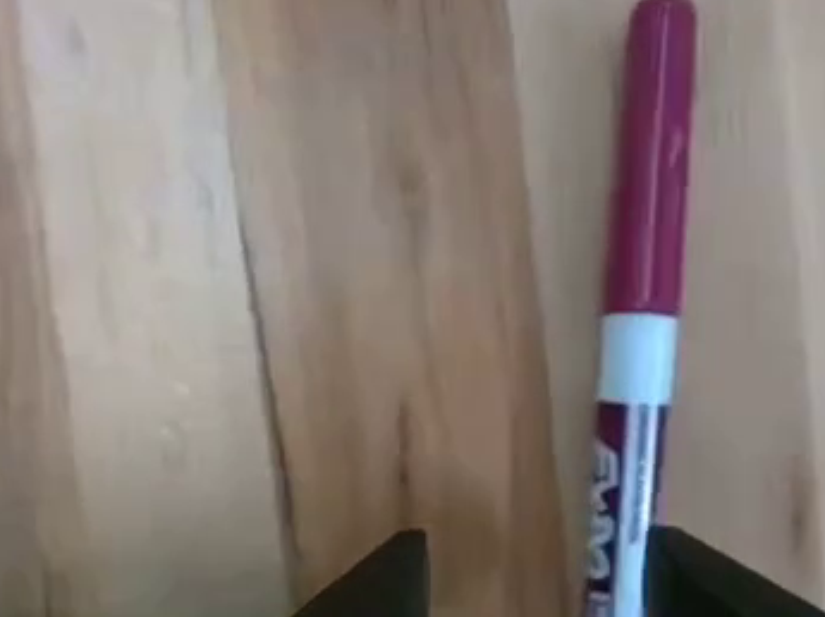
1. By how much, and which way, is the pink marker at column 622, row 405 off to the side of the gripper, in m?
Right 0.012 m
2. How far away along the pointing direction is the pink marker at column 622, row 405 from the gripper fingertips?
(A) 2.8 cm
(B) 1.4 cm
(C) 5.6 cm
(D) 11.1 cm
(B) 1.4 cm
